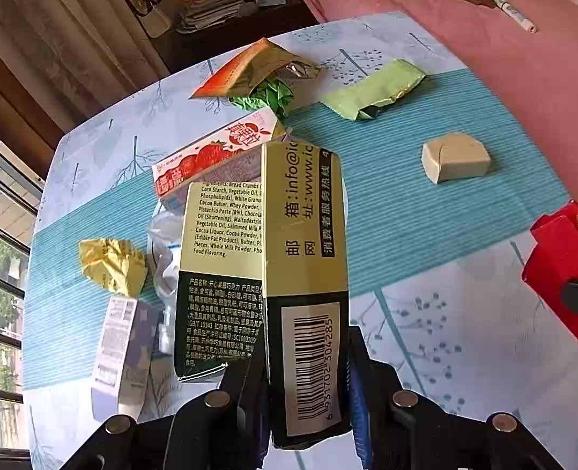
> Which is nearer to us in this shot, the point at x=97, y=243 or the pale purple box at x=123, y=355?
Pretty sure it's the pale purple box at x=123, y=355.
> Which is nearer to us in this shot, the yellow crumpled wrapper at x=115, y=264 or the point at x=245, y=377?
Pretty sure it's the point at x=245, y=377.
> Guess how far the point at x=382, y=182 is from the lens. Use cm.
I'd estimate 28.6 centimetres.
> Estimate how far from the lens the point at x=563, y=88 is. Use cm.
I'd estimate 46.4 centimetres.
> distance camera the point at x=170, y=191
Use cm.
Close to 28.9 centimetres.
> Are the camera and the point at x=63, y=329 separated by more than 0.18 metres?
Yes
